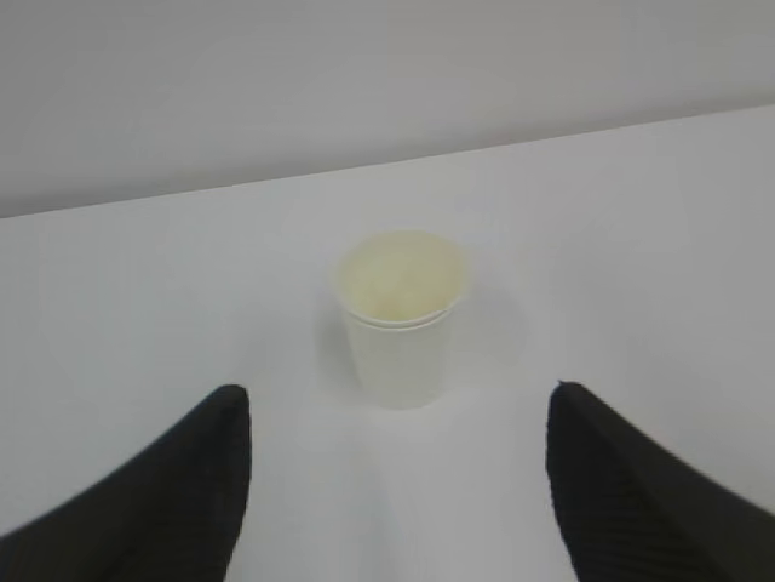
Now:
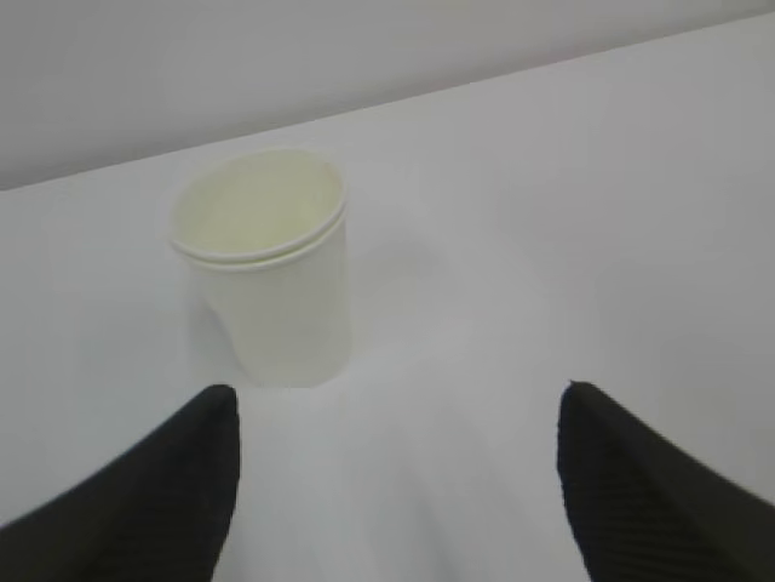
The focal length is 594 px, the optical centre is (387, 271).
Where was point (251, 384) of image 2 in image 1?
[365, 401]
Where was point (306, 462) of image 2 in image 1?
[406, 472]
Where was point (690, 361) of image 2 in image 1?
[718, 437]
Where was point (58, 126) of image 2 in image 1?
[206, 144]
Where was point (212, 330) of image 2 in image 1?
[333, 349]
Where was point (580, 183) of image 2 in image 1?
[649, 255]
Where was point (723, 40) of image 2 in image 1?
out of view
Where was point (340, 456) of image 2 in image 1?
[432, 471]
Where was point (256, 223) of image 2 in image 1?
[383, 279]
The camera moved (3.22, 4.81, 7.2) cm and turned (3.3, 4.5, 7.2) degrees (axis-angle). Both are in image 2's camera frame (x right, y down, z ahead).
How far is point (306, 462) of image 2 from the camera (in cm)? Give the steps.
Match in image 1: (406, 472)
Lens distortion: small
With the camera's turn undone = (406, 472) rotated by (-3.3, -4.5, -7.2) degrees = (387, 509)
Disparity in x = 387 - 306 = 81 px
Pixels from centre = 387 - 387 = 0 px
Depth = (focal length * move right - pixels from centre * move ahead) / disparity = (594 * 3.22 - 0 * 7.2) / 81 = (1912.68 - 0) / 81 = 1912.68 / 81 = 23.6 cm
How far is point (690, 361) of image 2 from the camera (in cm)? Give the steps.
Match in image 1: (718, 437)
Lens distortion: small
With the camera's turn undone = (718, 437) rotated by (-3.3, -4.5, -7.2) degrees = (683, 428)
Disparity in y = 428 - 361 = 67 px
Pixels from centre = 428 - 271 = 157 px
Depth = (focal length * move down - pixels from centre * move ahead) / disparity = (594 * 4.81 - 157 * 7.2) / 67 = (2857.14 - 1130.4) / 67 = 1726.74 / 67 = 25.8 cm
